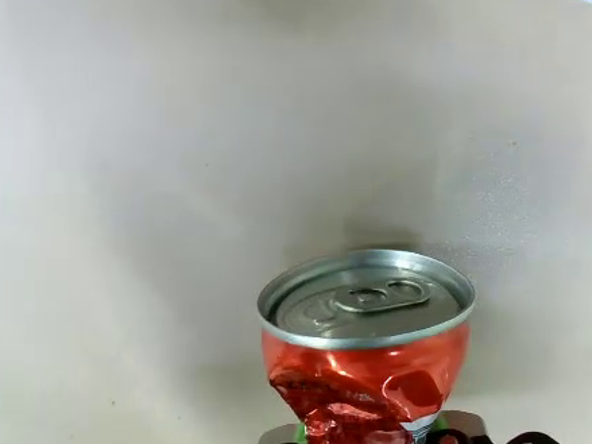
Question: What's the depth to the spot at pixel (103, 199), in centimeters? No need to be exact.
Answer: around 15 centimeters

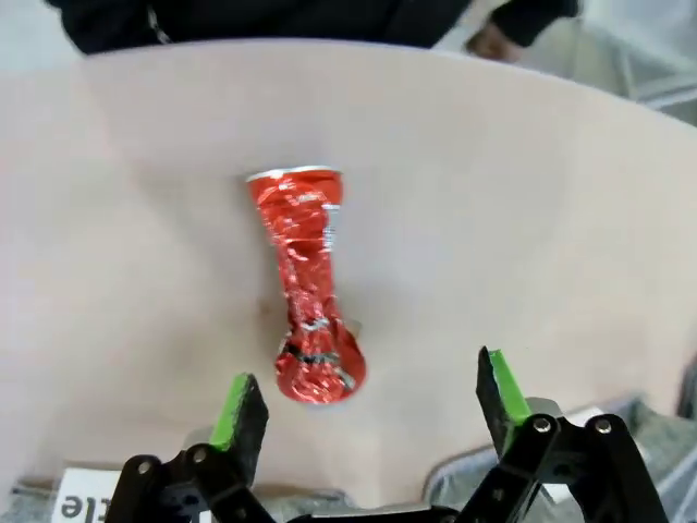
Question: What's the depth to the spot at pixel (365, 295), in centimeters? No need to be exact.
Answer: around 25 centimeters

